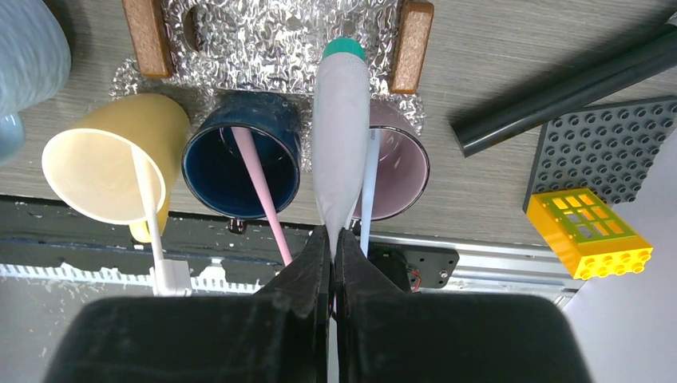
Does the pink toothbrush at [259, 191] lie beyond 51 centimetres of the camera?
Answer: No.
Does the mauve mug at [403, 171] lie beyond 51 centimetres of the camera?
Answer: No.
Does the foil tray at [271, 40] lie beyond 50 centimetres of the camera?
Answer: No.
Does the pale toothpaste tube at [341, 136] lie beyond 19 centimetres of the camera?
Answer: No.
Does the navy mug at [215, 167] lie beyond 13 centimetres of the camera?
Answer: Yes.
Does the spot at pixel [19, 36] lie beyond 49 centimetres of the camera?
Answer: No.
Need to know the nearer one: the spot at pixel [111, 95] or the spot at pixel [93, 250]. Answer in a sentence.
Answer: The nearer one is the spot at pixel [111, 95].
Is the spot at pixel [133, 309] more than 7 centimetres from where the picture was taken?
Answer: No.
